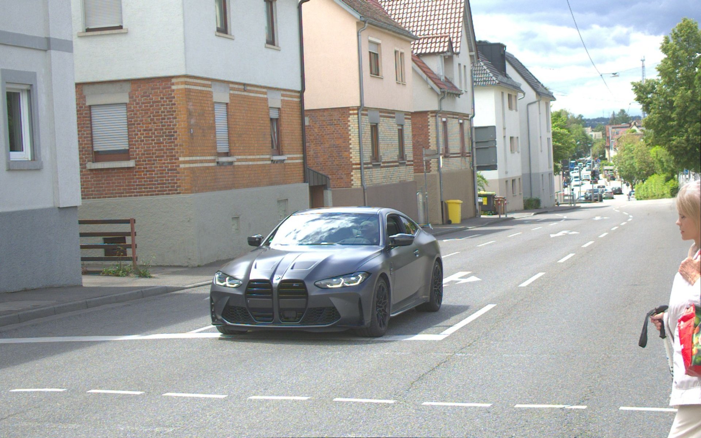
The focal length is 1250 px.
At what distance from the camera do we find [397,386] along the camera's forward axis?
401 inches

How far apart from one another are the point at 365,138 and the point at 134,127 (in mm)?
15108

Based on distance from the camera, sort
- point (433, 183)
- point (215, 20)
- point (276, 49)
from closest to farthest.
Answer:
point (215, 20) < point (276, 49) < point (433, 183)

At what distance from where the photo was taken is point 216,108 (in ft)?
96.4

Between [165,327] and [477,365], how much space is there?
18.2 feet

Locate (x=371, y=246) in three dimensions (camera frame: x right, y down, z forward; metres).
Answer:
(0.27, 0.37, 14.52)

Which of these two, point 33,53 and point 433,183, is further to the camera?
point 433,183

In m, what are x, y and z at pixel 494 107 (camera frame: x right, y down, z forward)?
(9.02, -6.57, 76.97)

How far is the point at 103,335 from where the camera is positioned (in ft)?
48.7

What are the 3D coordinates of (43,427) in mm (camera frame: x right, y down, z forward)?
(-2113, 1464, 8669)

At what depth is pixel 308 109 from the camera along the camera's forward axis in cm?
3630

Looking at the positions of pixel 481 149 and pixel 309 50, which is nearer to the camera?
pixel 309 50

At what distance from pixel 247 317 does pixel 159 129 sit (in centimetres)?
1562

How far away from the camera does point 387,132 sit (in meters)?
45.6

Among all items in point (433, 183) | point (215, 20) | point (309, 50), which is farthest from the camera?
point (433, 183)

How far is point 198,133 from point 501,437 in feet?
69.5

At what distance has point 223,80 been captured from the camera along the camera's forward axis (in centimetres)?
2990

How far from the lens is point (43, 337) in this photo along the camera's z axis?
15.1 meters

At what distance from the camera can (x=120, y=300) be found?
1977cm

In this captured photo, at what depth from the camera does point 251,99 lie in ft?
104

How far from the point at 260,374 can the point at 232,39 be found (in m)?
20.5

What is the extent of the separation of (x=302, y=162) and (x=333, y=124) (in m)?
7.84
